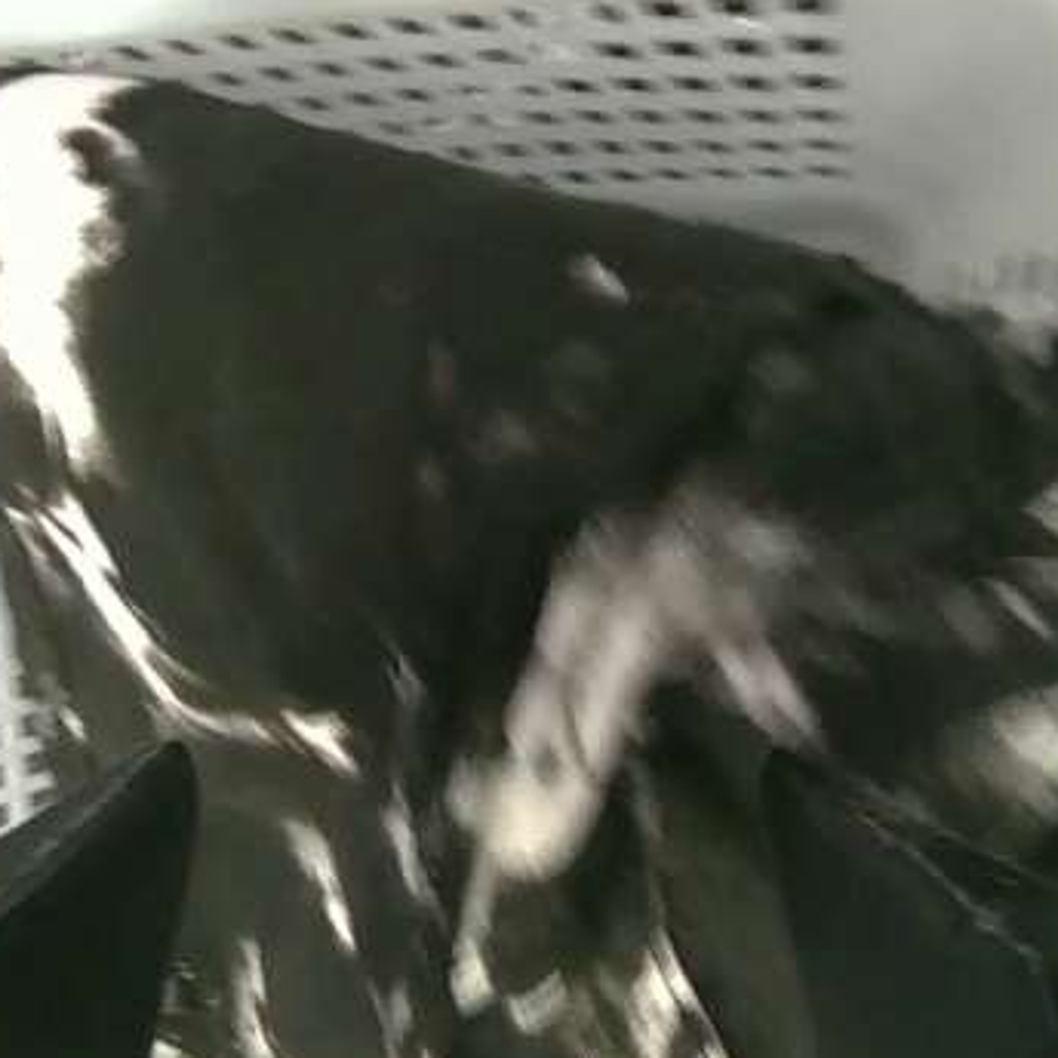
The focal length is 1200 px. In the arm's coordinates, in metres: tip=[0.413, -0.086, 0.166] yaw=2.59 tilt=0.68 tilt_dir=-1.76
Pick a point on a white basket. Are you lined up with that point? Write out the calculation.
White basket: at (942, 75)
Spot straight below the gripper: (523, 733)
Error right in the image ≈ 0.049 m
Error up in the image ≈ 0.089 m
Image right, in the arm's axes = (cos(yaw), sin(yaw)) = (cos(2.59), sin(2.59)) = (-0.852, 0.524)
Image up, in the arm's axes = (-sin(yaw), cos(yaw)) = (-0.524, -0.852)
Move = error right * image right + error up * image up = 0.049 * (-0.852, 0.524) + 0.089 * (-0.524, -0.852) = (-0.088, -0.050) m
Goal = tip + move = (0.413, -0.086) + (-0.088, -0.050) = (0.325, -0.136) m
Length of the move = sqrt((-0.088)^2 + (-0.050)^2) = 0.101 m
Lined up (within 0.02 m)? 0.101 >= 0.02, so no
